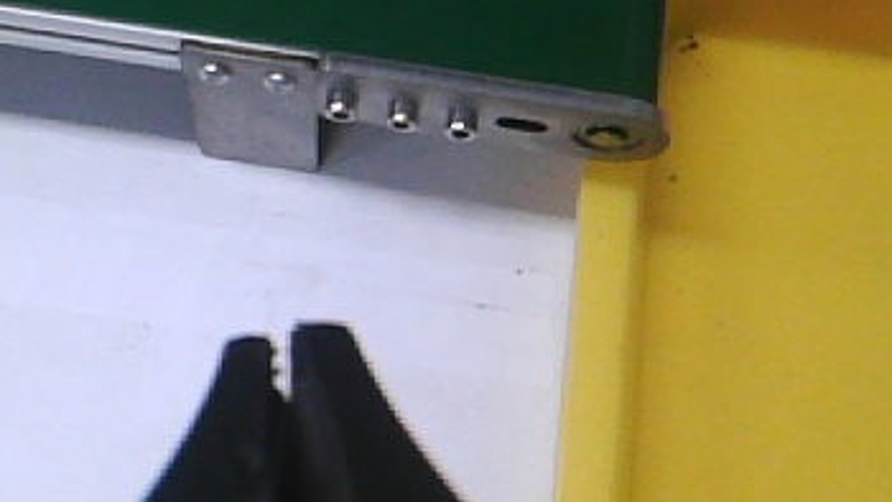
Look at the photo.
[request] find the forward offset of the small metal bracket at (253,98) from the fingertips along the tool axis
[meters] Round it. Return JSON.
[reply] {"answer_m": 0.19}
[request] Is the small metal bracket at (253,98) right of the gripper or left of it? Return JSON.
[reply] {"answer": "left"}
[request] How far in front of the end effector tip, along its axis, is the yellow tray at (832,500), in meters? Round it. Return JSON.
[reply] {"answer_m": 0.16}
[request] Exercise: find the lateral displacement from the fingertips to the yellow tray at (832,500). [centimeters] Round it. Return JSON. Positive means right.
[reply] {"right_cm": 13}
